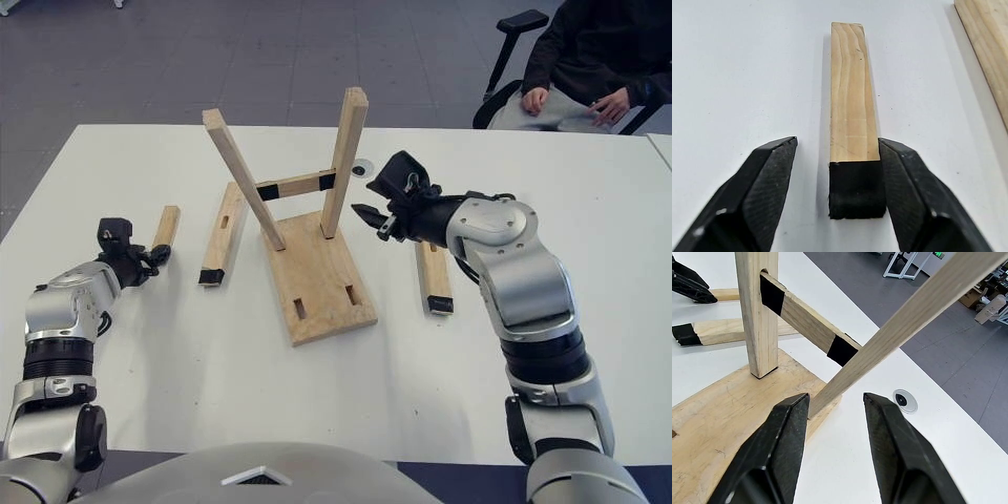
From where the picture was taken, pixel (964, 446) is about 30.5 centimetres away.
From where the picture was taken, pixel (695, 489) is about 14.8 centimetres away.
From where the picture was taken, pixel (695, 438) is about 17.3 centimetres away.
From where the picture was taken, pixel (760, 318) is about 16.5 centimetres away.
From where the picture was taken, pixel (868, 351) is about 11.3 centimetres away.
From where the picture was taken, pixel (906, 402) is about 32.2 centimetres away.
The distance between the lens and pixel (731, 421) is 19.3 centimetres.
